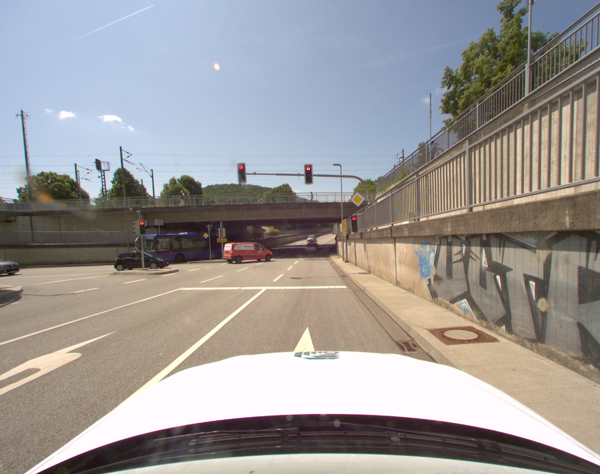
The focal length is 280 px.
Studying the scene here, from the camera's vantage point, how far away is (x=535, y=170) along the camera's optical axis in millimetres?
3202

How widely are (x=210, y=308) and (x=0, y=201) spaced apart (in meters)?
35.9

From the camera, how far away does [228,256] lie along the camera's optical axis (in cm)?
2522

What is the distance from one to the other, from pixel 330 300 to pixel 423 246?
2.83 metres

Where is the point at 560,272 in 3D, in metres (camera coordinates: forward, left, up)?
(2.83, -2.82, -0.37)

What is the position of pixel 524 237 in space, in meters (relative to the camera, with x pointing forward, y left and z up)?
(3.34, -2.84, -0.01)

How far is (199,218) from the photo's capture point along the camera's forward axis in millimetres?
35191

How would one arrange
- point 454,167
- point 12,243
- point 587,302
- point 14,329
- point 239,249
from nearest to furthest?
point 587,302 → point 454,167 → point 14,329 → point 239,249 → point 12,243

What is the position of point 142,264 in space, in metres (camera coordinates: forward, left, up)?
(18.96, 10.50, -1.83)

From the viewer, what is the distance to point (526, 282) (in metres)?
3.29

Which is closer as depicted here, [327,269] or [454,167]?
[454,167]

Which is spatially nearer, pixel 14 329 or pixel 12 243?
pixel 14 329

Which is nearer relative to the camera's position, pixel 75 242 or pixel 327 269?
pixel 327 269

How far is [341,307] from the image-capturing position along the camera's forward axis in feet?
22.2

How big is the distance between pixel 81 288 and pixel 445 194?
47.4 feet

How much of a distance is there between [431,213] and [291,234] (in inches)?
2713

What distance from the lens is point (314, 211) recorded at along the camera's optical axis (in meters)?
36.7

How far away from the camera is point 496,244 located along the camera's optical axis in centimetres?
387

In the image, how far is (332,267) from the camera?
1881 centimetres

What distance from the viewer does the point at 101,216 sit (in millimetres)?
33715

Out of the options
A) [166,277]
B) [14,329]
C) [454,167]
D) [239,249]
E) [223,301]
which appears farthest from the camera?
[239,249]

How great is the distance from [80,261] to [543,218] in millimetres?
37408

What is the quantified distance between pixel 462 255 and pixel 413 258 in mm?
2613
